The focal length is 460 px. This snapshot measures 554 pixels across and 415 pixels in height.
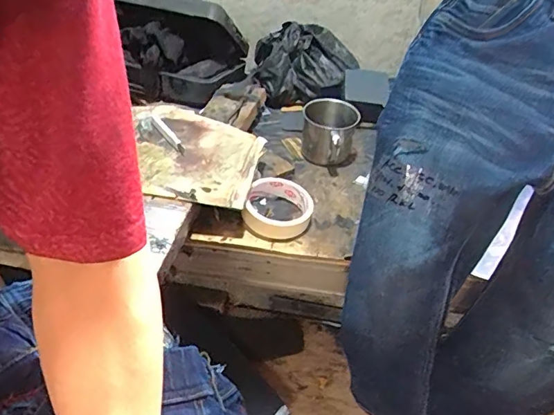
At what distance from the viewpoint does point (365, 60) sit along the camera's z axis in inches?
39.10

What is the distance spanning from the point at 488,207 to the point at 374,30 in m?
0.69

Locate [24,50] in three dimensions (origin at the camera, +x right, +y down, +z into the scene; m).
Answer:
(-0.117, -0.072, 0.211)

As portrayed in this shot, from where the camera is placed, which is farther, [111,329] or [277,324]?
[277,324]

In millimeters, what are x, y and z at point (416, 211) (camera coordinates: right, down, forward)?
(142, 4, 464)

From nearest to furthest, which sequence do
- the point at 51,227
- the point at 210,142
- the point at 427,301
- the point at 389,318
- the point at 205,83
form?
1. the point at 51,227
2. the point at 427,301
3. the point at 389,318
4. the point at 210,142
5. the point at 205,83

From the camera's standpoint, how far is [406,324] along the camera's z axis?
532mm

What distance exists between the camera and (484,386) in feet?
1.84

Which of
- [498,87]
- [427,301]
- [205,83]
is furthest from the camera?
[205,83]

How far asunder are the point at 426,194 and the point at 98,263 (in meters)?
0.32

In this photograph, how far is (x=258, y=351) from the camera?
1.43m

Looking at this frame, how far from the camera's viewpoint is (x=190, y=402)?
38.3cm

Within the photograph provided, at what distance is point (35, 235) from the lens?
0.914 feet

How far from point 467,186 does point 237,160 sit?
0.30m

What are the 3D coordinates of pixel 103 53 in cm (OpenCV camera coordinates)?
(-8.5, -7.6, 22.5)

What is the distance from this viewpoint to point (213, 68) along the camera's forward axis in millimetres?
803

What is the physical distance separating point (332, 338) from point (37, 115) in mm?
1282

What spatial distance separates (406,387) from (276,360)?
778 mm

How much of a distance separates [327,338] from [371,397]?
728 mm

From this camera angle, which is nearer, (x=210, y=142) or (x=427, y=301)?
(x=427, y=301)

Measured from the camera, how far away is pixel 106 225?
0.27 m

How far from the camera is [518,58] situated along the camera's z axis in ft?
1.54
